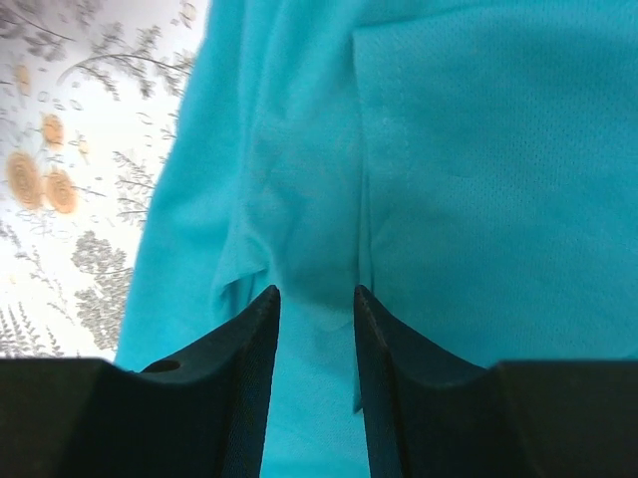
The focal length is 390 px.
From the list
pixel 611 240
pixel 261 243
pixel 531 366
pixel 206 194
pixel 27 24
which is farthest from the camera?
pixel 27 24

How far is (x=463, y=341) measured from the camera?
14.4cm

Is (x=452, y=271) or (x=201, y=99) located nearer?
(x=452, y=271)

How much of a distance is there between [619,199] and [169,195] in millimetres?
179

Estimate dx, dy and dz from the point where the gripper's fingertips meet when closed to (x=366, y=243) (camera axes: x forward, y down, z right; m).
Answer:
(0.004, -0.019, 0.020)

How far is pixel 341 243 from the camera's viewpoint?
158 millimetres

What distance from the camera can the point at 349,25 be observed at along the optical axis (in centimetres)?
13.0

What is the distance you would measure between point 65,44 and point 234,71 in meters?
0.125

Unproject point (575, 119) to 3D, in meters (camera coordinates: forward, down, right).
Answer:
(0.110, -0.036, 0.073)

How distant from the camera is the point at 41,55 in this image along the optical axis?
22.6 centimetres

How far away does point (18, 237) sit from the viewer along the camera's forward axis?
0.291m

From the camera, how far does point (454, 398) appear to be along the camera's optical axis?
4.4cm

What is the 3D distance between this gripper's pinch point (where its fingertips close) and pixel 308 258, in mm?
20

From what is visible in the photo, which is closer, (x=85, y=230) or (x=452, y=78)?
(x=452, y=78)

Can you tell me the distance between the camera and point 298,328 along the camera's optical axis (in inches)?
7.07

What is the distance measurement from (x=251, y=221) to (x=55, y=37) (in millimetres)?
171

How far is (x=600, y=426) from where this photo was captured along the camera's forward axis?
30mm

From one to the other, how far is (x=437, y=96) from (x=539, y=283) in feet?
0.226

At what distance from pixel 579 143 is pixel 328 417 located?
15.9 cm

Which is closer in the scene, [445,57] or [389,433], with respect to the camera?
[389,433]

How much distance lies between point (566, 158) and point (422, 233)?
1.93 inches

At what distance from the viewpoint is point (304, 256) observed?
165mm

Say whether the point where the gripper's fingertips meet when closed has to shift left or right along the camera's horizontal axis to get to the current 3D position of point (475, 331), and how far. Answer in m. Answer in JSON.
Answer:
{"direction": "right", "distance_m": 0.057}

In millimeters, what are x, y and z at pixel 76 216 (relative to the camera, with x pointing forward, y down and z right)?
(252, -17, -158)

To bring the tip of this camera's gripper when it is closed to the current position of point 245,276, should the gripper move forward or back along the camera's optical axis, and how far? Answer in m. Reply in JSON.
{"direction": "forward", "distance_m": 0.024}

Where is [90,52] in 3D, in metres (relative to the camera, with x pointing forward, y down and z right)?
(0.208, -0.103, -0.123)

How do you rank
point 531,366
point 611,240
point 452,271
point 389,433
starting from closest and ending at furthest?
point 531,366 → point 389,433 → point 611,240 → point 452,271
